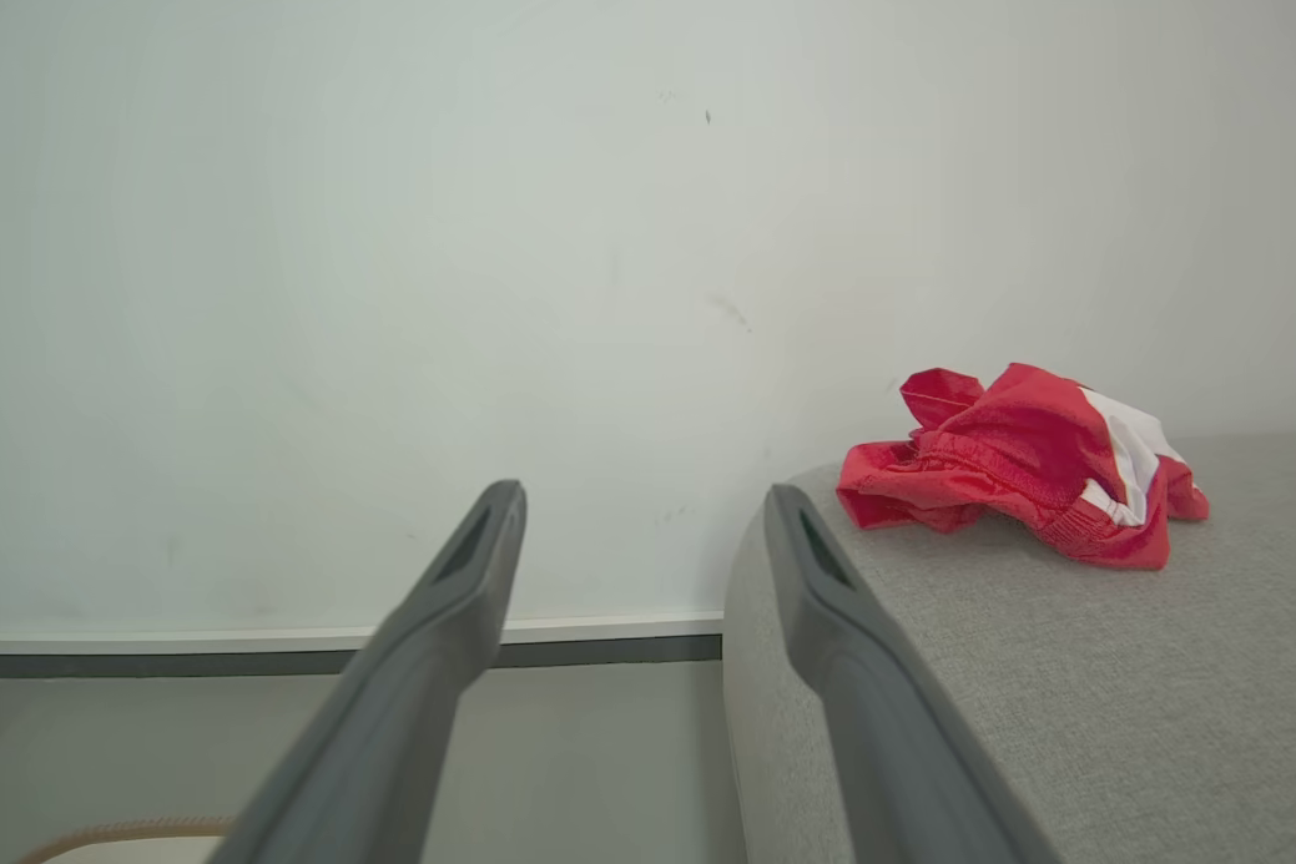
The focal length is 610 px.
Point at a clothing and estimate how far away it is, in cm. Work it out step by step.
Position in the image: (1029, 448)
Edge pixels: (1020, 518), (1043, 371)
Span in the image = √((1043 - 1020)² + (518 - 371)²) = 149 px
Actual span ≈ 8.1 cm
Distance from the camera = focal length · actual span / span in the image = 610 · 8.1 / 149 = 33.2 cm
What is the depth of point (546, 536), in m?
0.675
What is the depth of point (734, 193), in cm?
52.0
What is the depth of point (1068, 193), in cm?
51.9
